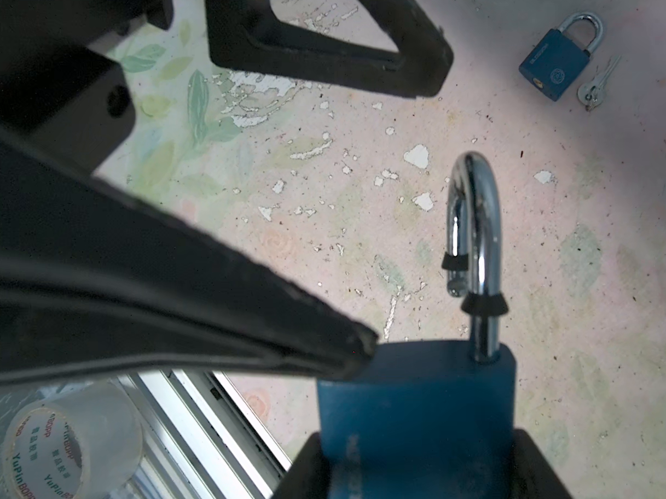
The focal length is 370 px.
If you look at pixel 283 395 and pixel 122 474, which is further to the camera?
pixel 122 474

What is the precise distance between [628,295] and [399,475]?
0.247m

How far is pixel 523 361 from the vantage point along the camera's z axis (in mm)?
254

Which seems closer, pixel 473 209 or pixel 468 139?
pixel 473 209

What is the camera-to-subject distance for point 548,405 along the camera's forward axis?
248 mm

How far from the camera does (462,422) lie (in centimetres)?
7.5

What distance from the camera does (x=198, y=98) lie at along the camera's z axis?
0.350 m

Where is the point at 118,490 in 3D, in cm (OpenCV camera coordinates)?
(-19.2, 21.0, 40.3)

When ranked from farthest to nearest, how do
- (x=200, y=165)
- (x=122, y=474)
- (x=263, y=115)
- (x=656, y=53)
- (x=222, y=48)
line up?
(x=122, y=474), (x=200, y=165), (x=263, y=115), (x=656, y=53), (x=222, y=48)

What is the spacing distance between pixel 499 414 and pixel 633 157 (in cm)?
25.0

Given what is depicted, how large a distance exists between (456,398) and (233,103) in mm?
320

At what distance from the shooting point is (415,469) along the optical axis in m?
0.076

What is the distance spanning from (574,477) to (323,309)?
285 mm

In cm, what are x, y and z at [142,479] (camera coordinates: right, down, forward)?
(-16.8, 19.8, 39.3)

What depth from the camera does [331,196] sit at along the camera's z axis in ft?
1.004

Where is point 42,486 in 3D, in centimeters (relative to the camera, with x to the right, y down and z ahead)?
(-24.2, 19.0, 38.8)

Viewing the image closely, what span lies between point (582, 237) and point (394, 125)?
0.162 metres

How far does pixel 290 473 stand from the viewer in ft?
0.275

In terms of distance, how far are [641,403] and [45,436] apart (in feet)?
1.641

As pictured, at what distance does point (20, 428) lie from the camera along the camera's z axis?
15.05 inches

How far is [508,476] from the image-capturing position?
7.6cm

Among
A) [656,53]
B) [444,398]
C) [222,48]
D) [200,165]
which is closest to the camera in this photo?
[444,398]
